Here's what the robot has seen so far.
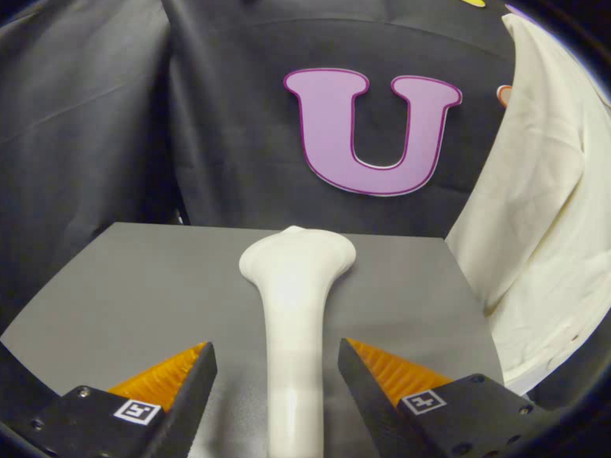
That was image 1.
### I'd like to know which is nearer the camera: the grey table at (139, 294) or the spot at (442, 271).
grey table at (139, 294)

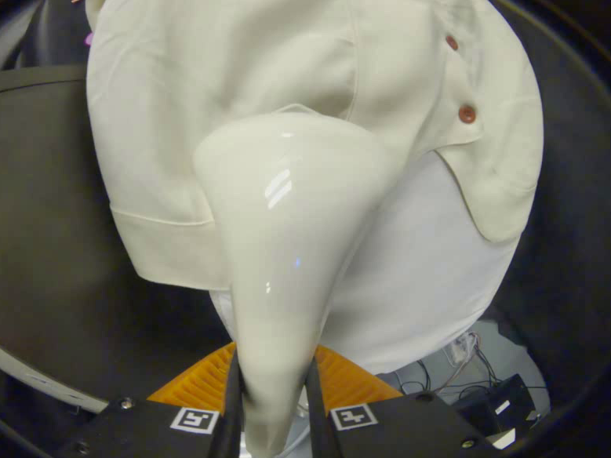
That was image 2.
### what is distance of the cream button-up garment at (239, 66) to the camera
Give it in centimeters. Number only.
11.0

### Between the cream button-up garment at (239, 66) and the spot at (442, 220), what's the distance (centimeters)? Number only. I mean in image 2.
18.3

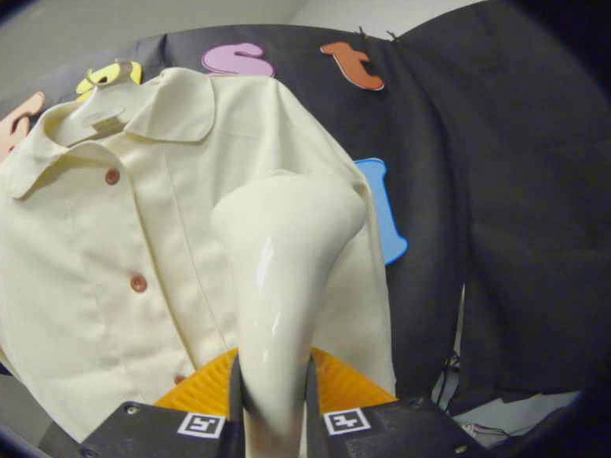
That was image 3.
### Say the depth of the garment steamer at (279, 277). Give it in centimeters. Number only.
11.2

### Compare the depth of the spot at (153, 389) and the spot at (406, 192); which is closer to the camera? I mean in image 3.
spot at (153, 389)

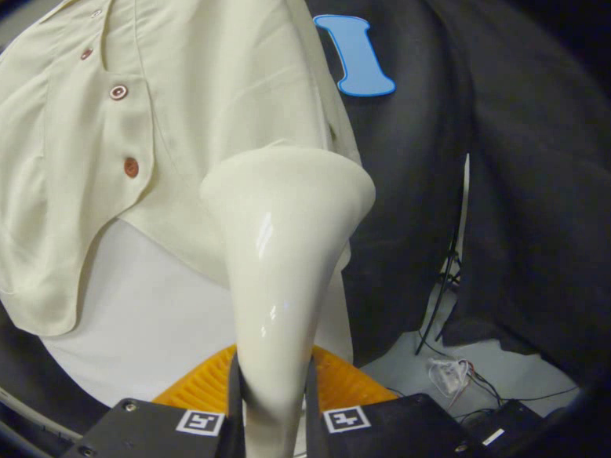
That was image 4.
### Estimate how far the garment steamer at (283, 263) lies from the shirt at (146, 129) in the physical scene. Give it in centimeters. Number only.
14.2

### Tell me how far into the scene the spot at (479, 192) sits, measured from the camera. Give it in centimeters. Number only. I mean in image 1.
22.8

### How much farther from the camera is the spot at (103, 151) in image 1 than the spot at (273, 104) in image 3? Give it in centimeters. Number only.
6.7

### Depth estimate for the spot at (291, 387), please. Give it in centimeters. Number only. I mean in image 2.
10.0

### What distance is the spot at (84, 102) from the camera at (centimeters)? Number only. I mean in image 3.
17.2

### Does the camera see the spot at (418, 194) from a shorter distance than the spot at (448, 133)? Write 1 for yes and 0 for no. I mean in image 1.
0

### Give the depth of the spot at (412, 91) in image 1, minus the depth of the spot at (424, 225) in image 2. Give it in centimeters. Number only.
19.5

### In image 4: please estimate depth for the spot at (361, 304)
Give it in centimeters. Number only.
82.9

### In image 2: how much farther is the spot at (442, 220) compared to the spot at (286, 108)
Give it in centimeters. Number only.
6.0

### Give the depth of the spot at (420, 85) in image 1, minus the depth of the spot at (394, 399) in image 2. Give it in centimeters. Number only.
29.9

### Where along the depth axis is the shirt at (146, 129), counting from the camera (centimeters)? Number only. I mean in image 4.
14.1

